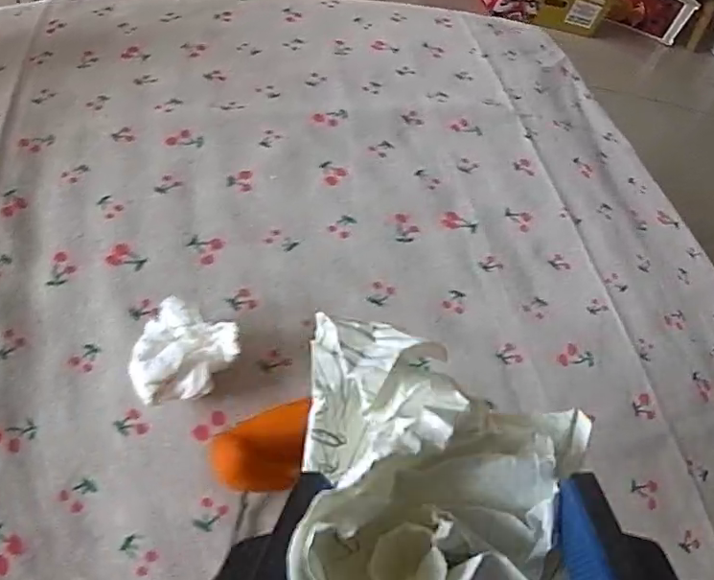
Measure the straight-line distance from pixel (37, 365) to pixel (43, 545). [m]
0.07 m
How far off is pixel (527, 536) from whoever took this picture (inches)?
4 in
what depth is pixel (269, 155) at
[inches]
11 in
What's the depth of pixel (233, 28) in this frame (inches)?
13 in
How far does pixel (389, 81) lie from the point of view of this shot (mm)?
339 mm
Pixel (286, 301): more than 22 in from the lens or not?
No
